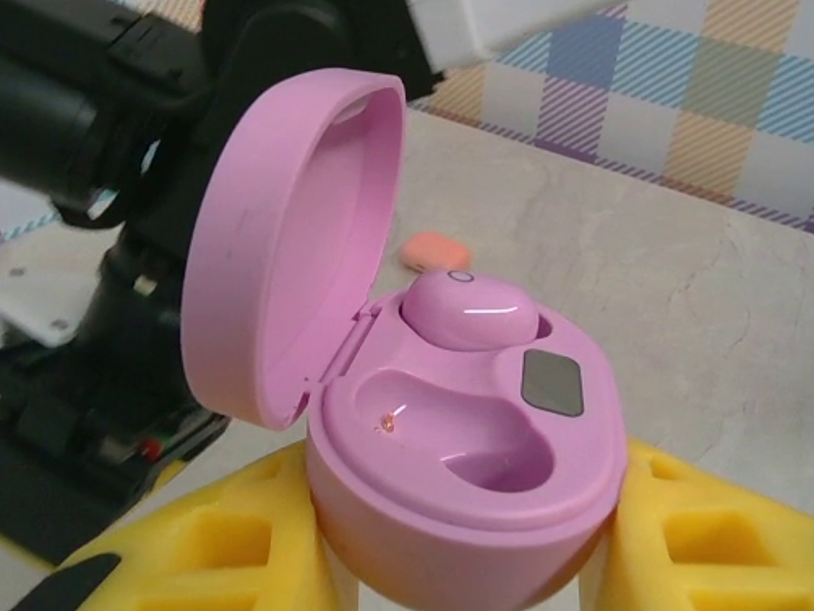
If the wrist rolled 180 degrees so the camera is upside down, would the seated earbud at column 459, row 311 show up to the right or left of the lid?
A) left B) right
A)
To stop the seated earbud at column 459, row 311 from being pushed sideways into the lid, which side of the seated earbud at column 459, row 311 should a stopper go on, right or left, as the camera sees it?
A) right B) left
B)
